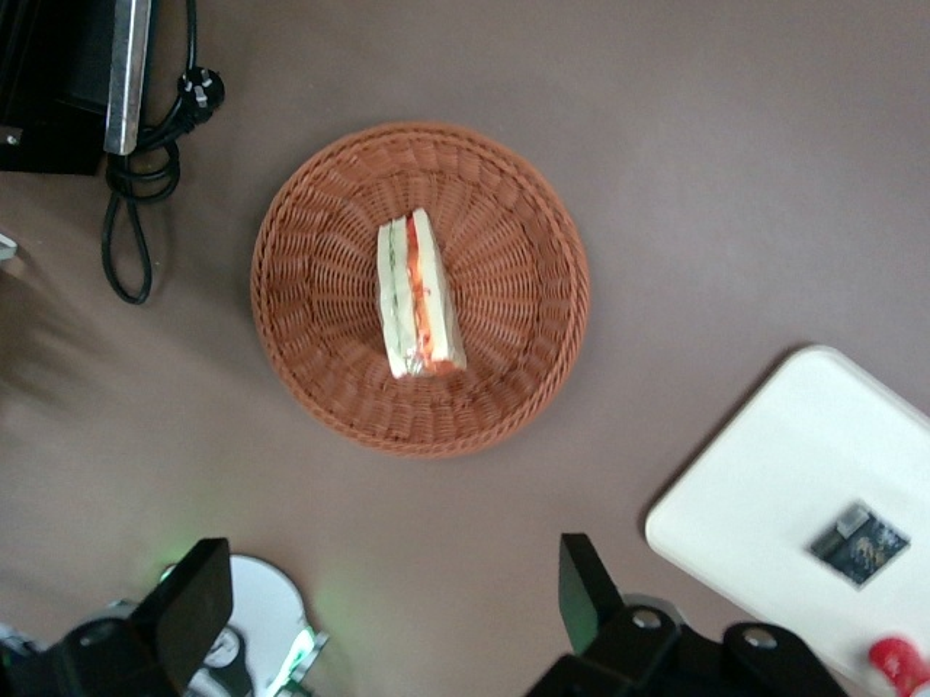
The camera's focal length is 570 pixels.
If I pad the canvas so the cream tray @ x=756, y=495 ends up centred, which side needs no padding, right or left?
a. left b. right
a.
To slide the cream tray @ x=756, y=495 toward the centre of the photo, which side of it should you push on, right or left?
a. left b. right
b.
